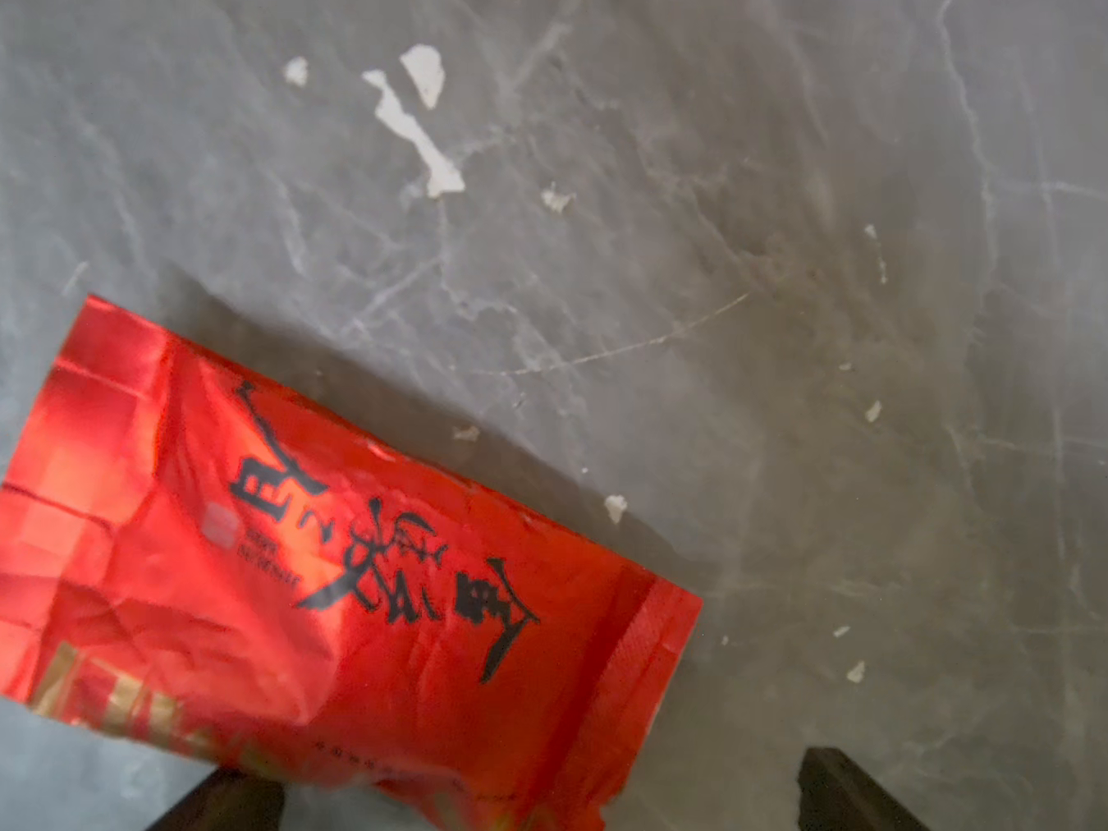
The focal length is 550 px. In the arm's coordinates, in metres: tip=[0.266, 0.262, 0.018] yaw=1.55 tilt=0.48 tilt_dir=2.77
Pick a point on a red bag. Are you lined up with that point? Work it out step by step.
Red bag: pixel (243, 590)
Where the gripper would land: (534, 777)
Offset right in the image ≈ -0.044 m
Offset up in the image ≈ 0.034 m
Image right, in the arm's axes = (cos(yaw), sin(yaw)) = (cos(1.55), sin(1.55)) = (0.021, 1.000)
Image up, in the arm's axes = (-sin(yaw), cos(yaw)) = (-1.000, 0.021)
Move = offset right · image right + offset up · image up = -0.044 · (0.021, 1.000) + 0.034 · (-1.000, 0.021) = (-0.035, -0.043) m
Target = tip + move = (0.266, 0.262) + (-0.035, -0.043) = (0.231, 0.219) m
Distance to move = √((-0.035)² + (-0.043)²) = 0.055 m
Lined up (within 0.02 m)? 0.055 ≥ 0.02, so no
